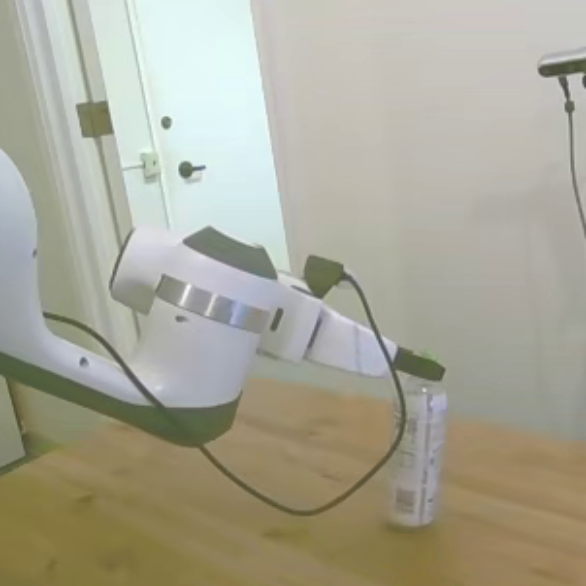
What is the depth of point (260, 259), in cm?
63.5
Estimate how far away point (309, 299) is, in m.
0.691
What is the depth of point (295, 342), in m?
0.688
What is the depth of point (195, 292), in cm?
61.1
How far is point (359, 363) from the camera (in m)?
0.698
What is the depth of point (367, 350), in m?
0.698
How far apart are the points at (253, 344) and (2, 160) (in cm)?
24.3
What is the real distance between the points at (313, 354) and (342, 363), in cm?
2.8
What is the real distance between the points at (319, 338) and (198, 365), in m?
0.128
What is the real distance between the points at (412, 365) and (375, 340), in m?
0.114
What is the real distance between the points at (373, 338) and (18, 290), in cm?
31.5
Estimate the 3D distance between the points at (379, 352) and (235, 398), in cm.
14.2
